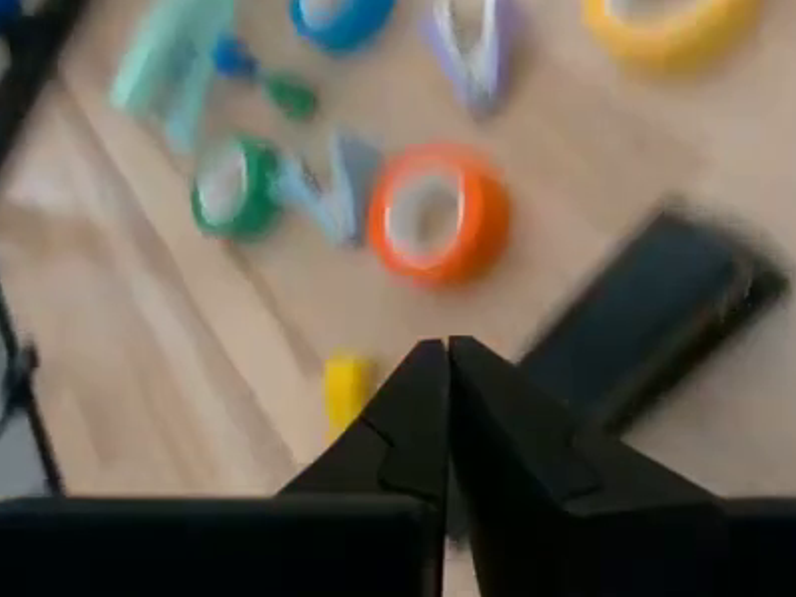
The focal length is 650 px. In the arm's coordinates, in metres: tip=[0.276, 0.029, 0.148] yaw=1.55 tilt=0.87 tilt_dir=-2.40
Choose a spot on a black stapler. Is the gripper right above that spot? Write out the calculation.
Black stapler: at (647, 320)
Where the gripper would land: (652, 378)
Gap right in the picture ≈ 0.002 m
Gap up in the picture ≈ 0.017 m
Picture right, in the arm's axes = (cos(yaw), sin(yaw)) = (cos(1.55), sin(1.55)) = (0.021, 1.000)
Picture up, in the arm's axes = (-sin(yaw), cos(yaw)) = (-1.000, 0.021)
Move = gap right × picture right + gap up × picture up = 0.002 × (0.021, 1.000) + 0.017 × (-1.000, 0.021) = (-0.017, 0.002) m
Target = tip + move = (0.276, 0.029) + (-0.017, 0.002) = (0.259, 0.031) m
Length of the move = √((-0.017)² + 0.002²) = 0.017 m
Lined up (within 0.02 m)? 0.017 < 0.02, so yes
